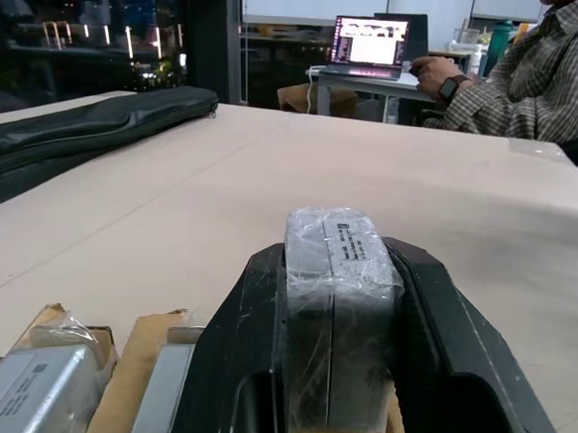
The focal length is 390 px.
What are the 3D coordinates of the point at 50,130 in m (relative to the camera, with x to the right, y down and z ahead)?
(-0.222, -0.080, 0.365)

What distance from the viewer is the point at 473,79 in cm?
83.5

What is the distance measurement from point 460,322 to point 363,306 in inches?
0.65

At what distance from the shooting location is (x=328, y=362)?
0.248ft

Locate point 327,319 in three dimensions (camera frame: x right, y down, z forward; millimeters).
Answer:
(7, 19, 71)

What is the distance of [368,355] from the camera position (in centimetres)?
7.4

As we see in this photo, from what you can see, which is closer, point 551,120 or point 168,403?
point 168,403

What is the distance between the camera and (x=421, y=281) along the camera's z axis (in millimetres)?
69

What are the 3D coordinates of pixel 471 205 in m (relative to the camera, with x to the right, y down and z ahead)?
(0.162, -0.010, 0.345)

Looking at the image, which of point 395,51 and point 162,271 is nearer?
point 162,271

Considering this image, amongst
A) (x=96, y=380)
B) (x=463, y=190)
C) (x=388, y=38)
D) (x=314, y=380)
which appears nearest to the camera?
(x=314, y=380)

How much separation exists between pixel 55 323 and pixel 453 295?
0.133m

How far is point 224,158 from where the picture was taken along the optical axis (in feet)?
1.443

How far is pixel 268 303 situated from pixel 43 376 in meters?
0.090

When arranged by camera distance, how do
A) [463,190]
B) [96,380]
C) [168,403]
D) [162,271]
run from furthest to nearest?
[463,190] → [162,271] → [96,380] → [168,403]

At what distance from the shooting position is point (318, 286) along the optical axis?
0.230 ft

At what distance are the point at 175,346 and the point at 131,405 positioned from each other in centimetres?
2.1

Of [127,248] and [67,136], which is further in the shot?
[67,136]

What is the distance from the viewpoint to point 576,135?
0.702 meters

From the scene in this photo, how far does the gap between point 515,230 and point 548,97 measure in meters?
0.589

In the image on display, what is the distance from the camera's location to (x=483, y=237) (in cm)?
29.1

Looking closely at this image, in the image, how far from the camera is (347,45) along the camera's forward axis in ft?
4.870

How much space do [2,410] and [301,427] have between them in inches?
3.23
